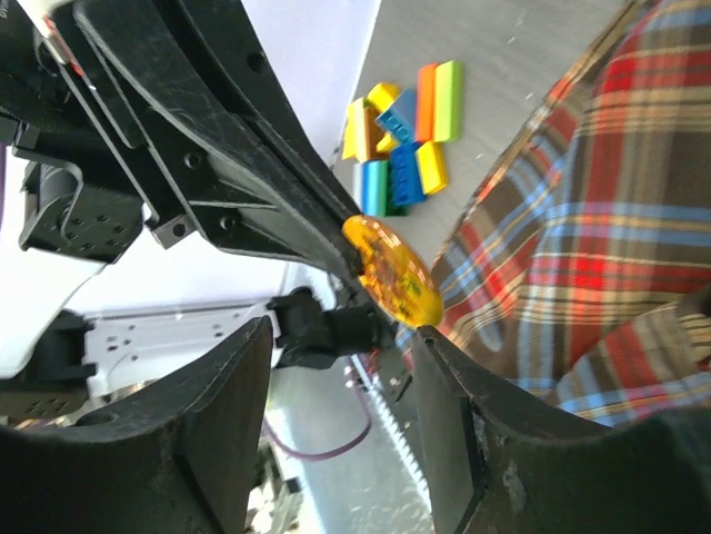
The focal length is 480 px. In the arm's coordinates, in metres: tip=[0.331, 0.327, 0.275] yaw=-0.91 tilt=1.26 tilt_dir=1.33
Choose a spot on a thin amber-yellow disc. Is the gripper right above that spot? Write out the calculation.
Thin amber-yellow disc: at (391, 270)
Where the gripper would land: (684, 297)
Error right in the picture ≈ 0.012 m (measured parallel to the ground, though from here the point appears left of the landing spot)
Error up in the picture ≈ 0.017 m
Picture right, in the arm's axes = (cos(yaw), sin(yaw)) = (cos(-0.91), sin(-0.91)) = (0.614, -0.790)
Picture up, in the arm's axes = (-sin(yaw), cos(yaw)) = (0.790, 0.614)
Move = error right * picture right + error up * picture up = 0.012 * (0.614, -0.790) + 0.017 * (0.790, 0.614) = (0.021, 0.001) m
Target = tip + move = (0.331, 0.327) + (0.021, 0.001) = (0.352, 0.328) m
Distance to move = sqrt(0.021^2 + 0.001^2) = 0.021 m
Lined up (within 0.02 m)? 0.021 >= 0.02, so no
